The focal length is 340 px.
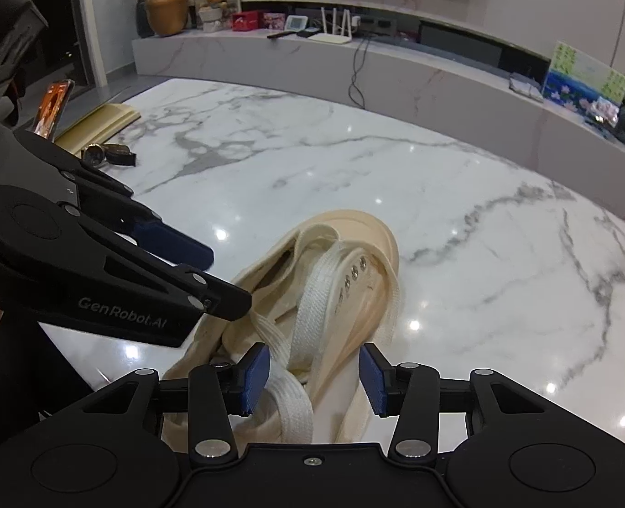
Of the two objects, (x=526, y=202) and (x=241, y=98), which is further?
(x=241, y=98)

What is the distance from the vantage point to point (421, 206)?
38.3 cm

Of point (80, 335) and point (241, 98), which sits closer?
point (80, 335)

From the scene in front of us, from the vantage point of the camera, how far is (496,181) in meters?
0.435

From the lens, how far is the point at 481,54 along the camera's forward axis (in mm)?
1267

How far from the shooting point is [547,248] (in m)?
0.344

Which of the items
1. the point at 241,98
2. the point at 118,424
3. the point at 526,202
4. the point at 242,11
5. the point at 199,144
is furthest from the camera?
the point at 242,11

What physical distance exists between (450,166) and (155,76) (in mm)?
2365

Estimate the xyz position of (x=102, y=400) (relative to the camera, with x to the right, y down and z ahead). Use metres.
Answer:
(-0.050, 0.035, 0.065)

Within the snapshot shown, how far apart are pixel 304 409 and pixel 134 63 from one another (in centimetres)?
293.3

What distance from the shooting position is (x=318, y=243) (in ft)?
0.801

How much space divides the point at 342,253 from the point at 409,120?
4.665 ft

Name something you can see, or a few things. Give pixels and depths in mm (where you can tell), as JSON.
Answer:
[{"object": "loose lace", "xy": [307, 308]}, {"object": "shoe", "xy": [357, 235]}, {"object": "yellow book", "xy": [102, 121], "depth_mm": 514}, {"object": "watch", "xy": [109, 155], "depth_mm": 434}, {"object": "phone", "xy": [54, 107], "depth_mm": 280}]

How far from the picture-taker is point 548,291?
29.9 centimetres

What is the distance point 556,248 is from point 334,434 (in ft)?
1.127

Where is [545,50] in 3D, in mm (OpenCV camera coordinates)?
(1028, -918, 1051)

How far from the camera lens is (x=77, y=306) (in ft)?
0.251

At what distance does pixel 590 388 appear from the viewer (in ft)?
0.726
